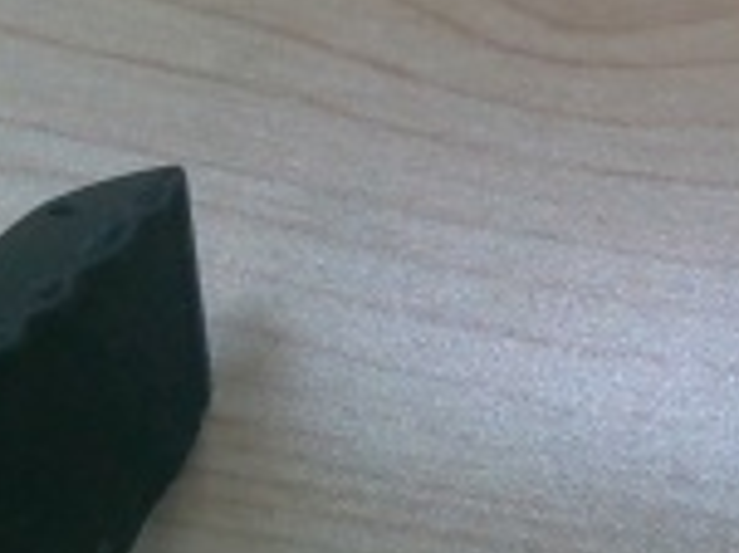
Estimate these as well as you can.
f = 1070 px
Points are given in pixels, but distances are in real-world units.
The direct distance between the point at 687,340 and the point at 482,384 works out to 2.0 centimetres.
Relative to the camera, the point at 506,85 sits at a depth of 11.1 centimetres.
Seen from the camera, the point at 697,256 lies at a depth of 10.0 centimetres.
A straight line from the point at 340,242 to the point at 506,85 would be 2.4 centimetres long.
